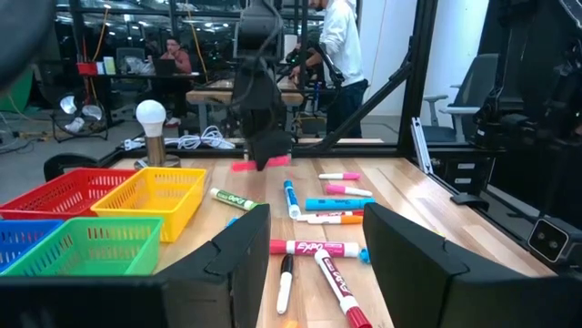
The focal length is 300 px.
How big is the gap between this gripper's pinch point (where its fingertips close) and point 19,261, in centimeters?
32.6

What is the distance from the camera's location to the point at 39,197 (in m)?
0.430

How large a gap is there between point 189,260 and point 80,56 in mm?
4753

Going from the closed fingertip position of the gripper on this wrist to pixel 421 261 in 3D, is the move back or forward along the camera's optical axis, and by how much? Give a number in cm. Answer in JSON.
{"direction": "back", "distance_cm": 4.1}

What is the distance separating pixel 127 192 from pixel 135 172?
5.9 centimetres

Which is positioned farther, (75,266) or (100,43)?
(100,43)

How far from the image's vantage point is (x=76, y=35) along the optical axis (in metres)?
3.655

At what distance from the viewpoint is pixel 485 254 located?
397mm

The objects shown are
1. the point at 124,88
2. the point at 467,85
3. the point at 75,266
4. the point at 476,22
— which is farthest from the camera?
the point at 124,88

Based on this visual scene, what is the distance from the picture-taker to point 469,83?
216.3cm

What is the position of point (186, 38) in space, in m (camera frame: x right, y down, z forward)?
(-1.443, -1.740, 3.978)

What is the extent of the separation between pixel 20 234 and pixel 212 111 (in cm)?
188.2

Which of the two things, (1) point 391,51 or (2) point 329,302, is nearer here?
(2) point 329,302

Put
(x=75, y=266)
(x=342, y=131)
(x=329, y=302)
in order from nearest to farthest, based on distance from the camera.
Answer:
(x=329, y=302)
(x=75, y=266)
(x=342, y=131)

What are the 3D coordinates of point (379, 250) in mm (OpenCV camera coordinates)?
(27, 26, 92)

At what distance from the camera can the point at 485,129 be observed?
790mm

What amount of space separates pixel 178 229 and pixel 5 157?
413.7 centimetres

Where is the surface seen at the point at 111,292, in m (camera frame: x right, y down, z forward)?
(-0.022, 0.015, 0.035)

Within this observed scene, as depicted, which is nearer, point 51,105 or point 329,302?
point 329,302

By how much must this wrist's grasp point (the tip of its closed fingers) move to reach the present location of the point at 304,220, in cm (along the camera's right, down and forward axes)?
(0.8, 6.5, 35.7)

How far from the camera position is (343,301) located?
0.976 ft

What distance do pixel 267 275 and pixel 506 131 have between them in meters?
0.758

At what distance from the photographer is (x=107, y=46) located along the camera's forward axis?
376.9 cm

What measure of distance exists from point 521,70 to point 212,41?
4027mm

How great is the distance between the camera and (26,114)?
12.358 ft

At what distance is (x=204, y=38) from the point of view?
4.030 m

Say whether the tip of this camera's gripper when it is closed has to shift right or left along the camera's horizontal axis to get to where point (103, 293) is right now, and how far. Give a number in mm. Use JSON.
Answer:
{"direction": "left", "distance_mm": 33}
